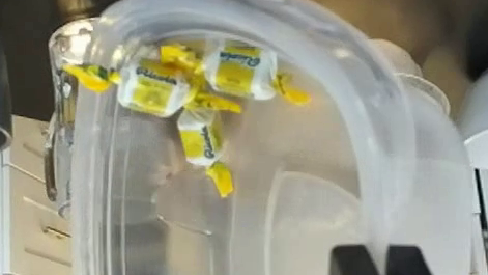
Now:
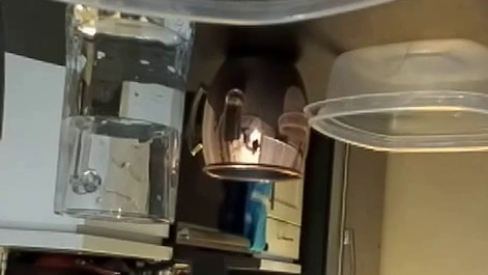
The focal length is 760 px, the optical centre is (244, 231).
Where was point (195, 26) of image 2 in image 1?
hidden
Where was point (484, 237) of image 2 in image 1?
out of view
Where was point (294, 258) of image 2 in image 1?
out of view
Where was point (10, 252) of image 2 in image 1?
out of view
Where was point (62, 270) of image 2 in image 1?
out of view
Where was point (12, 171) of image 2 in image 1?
out of view
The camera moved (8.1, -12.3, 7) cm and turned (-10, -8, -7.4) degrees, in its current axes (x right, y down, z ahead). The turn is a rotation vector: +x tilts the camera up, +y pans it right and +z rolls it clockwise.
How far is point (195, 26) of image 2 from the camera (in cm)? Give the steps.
Same point in image 1: hidden, so can't triangulate
Depth ≈ 57.1 cm
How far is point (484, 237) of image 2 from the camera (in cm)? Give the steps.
Same point in image 1: out of view, so can't triangulate
Depth ≈ 390.8 cm
